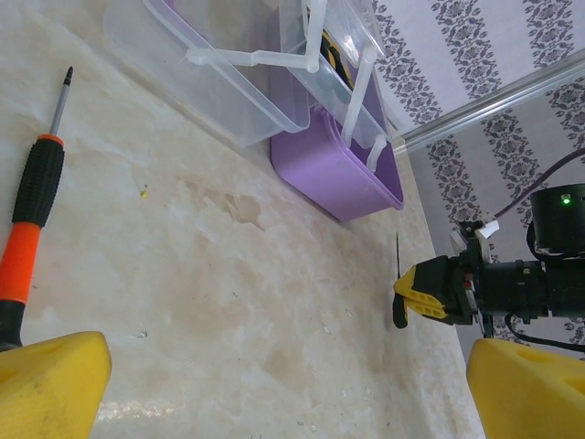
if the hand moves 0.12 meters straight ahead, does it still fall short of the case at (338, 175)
Yes
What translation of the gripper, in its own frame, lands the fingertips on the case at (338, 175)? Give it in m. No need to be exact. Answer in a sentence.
You'd move 0.04 meters to the right, 0.03 meters down and 0.24 meters forward.
